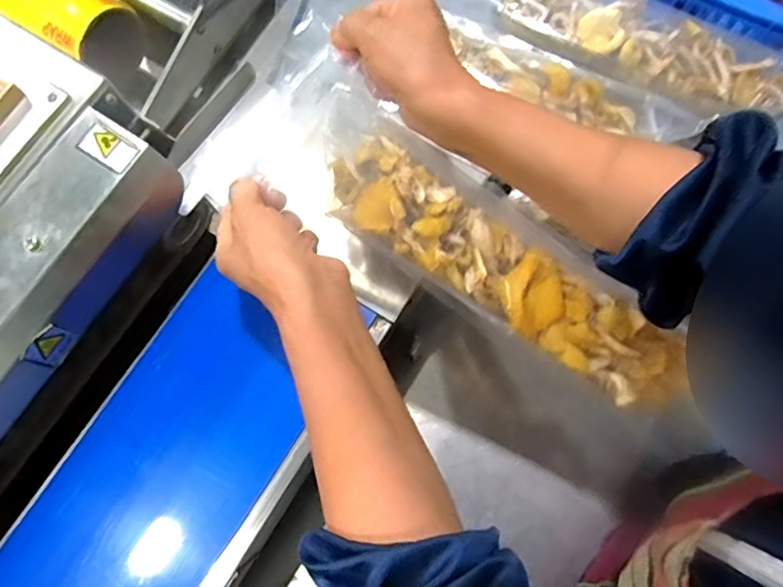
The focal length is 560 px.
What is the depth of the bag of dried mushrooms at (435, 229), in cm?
37.8
